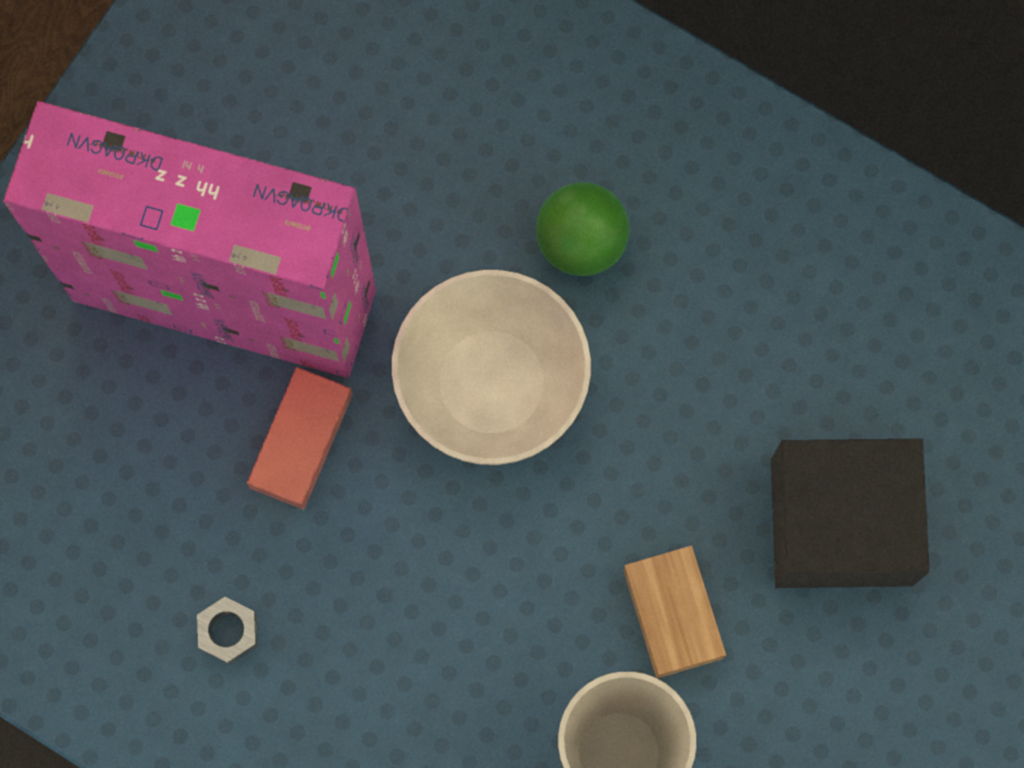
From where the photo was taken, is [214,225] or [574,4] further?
[574,4]

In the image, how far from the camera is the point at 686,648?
1365 mm

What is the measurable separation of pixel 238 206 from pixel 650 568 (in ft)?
1.065

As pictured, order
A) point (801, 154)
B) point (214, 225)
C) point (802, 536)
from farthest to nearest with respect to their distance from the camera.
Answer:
point (801, 154)
point (802, 536)
point (214, 225)

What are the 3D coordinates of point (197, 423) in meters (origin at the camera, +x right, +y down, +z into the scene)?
(-0.183, 0.023, 1.415)

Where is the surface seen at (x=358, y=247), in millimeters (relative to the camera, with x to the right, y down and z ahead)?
(-82, -73, 1306)

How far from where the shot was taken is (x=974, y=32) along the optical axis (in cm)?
170.4

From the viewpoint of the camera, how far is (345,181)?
1447 millimetres

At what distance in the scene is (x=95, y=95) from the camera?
4.784 feet

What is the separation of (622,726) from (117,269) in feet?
1.247

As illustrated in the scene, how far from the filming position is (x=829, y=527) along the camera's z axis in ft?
4.403

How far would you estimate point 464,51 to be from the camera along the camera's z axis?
4.806 feet

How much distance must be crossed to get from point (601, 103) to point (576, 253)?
0.382ft

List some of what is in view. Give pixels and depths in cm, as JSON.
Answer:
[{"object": "nut", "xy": [221, 611], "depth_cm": 137.4}, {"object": "bowl", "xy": [491, 367], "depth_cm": 141.8}]

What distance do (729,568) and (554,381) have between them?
0.484ft

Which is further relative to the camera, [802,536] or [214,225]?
[802,536]

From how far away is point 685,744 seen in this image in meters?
1.290

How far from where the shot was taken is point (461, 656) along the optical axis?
54.56 inches
